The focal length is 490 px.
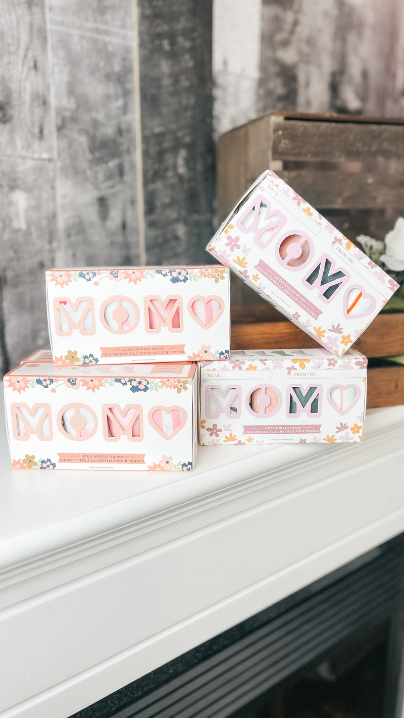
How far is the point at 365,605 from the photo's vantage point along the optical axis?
2.94 ft

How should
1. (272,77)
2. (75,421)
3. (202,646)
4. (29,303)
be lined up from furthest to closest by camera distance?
(272,77)
(29,303)
(202,646)
(75,421)

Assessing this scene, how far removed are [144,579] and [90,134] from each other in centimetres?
85

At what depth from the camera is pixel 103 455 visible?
2.01 ft

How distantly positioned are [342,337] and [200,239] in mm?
639

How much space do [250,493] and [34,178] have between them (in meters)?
0.73

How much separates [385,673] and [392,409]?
19.0 inches

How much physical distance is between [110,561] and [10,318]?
0.60 m

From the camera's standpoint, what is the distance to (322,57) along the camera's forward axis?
4.02 feet

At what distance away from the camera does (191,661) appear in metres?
0.78

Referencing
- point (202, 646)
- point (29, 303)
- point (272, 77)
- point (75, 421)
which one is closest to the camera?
point (75, 421)

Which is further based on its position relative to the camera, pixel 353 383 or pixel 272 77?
pixel 272 77

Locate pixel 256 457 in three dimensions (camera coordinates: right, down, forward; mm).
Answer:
(71, 129, 645)

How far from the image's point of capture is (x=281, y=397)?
2.15 ft

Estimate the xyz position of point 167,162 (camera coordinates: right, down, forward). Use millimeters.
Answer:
(-77, -443, 1109)

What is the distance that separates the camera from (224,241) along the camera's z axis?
2.04 feet

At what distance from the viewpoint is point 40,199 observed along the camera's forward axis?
974 mm

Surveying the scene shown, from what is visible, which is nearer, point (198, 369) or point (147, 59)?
point (198, 369)

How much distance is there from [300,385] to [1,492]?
390mm

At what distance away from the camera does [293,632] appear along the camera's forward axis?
829mm

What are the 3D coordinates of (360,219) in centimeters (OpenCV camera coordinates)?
(40, -35, 123)

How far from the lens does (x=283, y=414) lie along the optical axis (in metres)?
0.66
